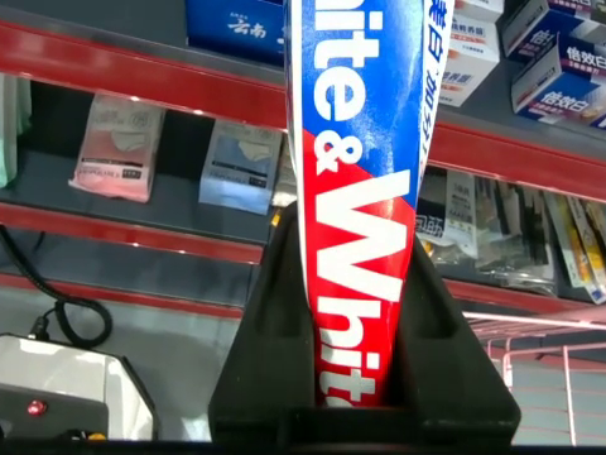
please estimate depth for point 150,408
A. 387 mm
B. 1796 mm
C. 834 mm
C
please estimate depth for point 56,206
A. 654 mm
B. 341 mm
A
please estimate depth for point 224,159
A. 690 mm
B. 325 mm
A
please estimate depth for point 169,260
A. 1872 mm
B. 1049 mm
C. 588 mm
B
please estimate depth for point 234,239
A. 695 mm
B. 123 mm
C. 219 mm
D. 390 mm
A
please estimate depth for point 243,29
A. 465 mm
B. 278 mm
B
